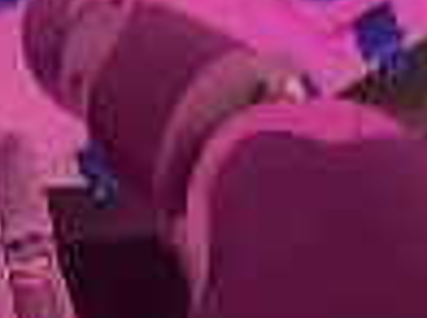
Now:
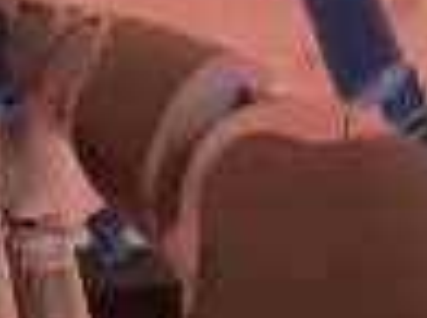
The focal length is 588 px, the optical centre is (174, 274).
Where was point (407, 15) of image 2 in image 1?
out of view
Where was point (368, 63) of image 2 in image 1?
out of view
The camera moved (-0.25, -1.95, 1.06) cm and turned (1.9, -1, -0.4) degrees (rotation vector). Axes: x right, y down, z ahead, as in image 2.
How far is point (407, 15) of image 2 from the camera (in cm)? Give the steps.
Same point in image 1: out of view, so can't triangulate
Depth by eye ≈ 21.1 cm
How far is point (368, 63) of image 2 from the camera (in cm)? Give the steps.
Same point in image 1: out of view, so can't triangulate
Depth by eye ≈ 11.3 cm
